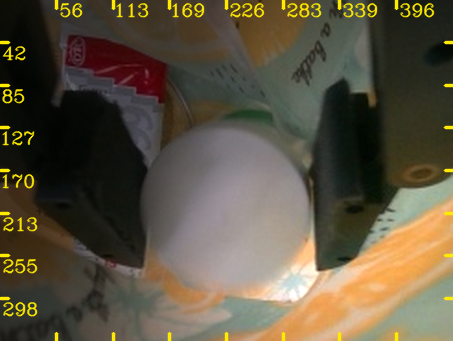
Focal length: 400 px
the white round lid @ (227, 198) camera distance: 0.098m
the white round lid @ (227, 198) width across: 0.043m
